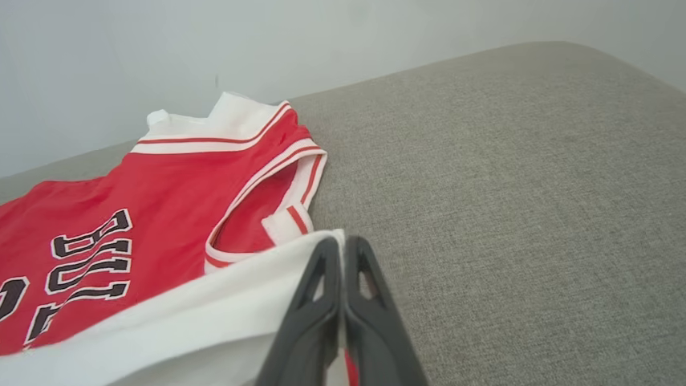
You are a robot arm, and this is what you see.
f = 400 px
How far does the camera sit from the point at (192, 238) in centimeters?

about 23.6 cm

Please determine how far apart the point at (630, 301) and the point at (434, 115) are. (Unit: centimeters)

about 19.0 cm

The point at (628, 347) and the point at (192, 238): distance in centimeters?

about 22.3 cm

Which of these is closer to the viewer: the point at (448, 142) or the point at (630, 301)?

the point at (630, 301)

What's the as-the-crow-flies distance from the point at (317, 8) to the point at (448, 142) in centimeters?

about 34.4 cm

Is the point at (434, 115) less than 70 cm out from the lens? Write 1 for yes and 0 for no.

1

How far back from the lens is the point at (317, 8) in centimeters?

about 53.1 cm

